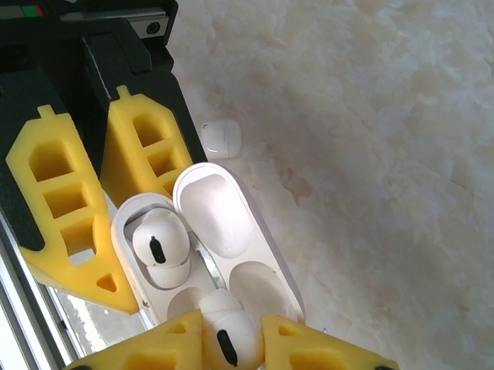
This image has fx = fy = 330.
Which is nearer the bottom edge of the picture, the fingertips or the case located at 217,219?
The fingertips are nearer the bottom of the picture than the case located at 217,219.

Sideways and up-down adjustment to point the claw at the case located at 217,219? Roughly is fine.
In the plane at right angles to the fingers, the tool must move to align with the case located at 217,219 by 1 cm to the left and 3 cm up.

